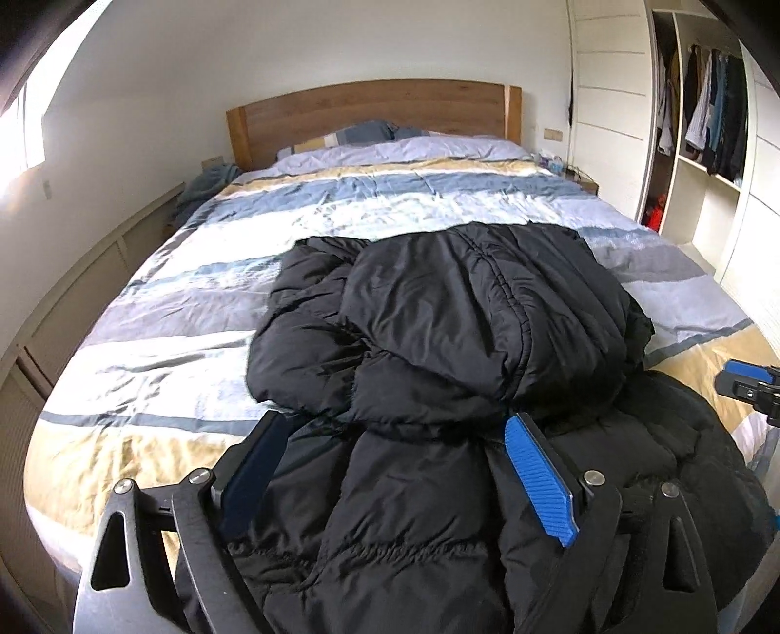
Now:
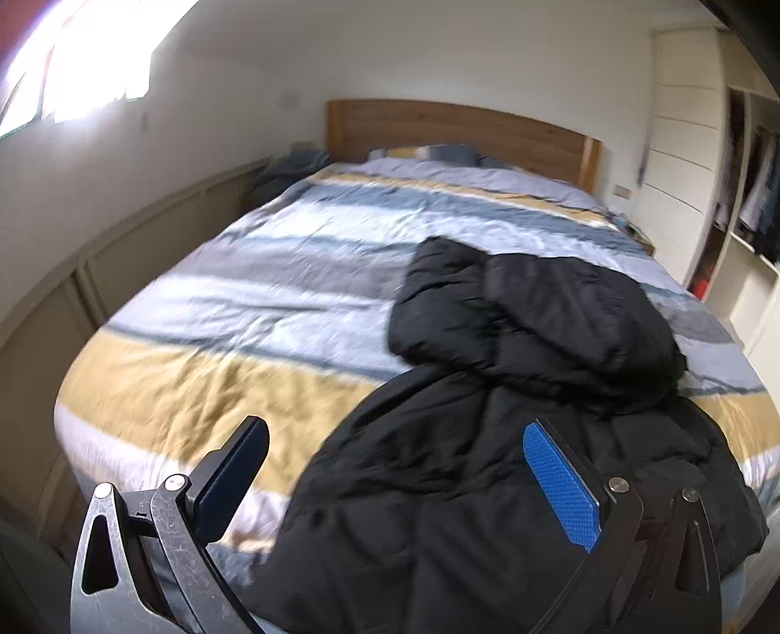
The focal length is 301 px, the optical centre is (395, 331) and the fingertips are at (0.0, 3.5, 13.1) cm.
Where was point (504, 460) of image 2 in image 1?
[357, 544]
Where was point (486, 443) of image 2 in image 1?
[338, 521]
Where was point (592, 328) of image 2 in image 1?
[483, 335]
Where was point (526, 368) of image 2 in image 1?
[387, 410]
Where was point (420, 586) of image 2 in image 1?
out of view
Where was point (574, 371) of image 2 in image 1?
[460, 401]
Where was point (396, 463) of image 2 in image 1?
[241, 548]
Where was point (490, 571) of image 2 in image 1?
out of view
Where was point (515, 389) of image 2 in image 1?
[383, 436]
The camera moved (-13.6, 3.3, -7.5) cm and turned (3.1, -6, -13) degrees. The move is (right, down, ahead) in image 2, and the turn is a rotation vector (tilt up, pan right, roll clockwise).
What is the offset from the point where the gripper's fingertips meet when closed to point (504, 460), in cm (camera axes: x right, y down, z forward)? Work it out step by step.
Same point in image 1: (357, 544)
Lens distortion: too large to triangulate
Depth ≈ 23.5 cm
Right of the camera ≈ 9.6 cm
Down from the camera ≈ 11.4 cm
Offset = (right, down, depth) − fingertips = (9.6, 11.4, 23.5) − (0.0, 3.5, 13.1) = (9.6, 7.9, 10.4) cm
If I closed now, would that point be between the fingertips? no
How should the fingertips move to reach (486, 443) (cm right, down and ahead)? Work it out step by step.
Same point in image 1: (338, 521)
Lens distortion: too large to triangulate
Depth ≈ 25.0 cm
Right of the camera ≈ 8.3 cm
Down from the camera ≈ 10.2 cm
Offset = (right, down, depth) − fingertips = (8.3, 10.2, 25.0) − (0.0, 3.5, 13.1) = (8.3, 6.7, 11.9) cm
If I closed now, would that point be between the fingertips? no
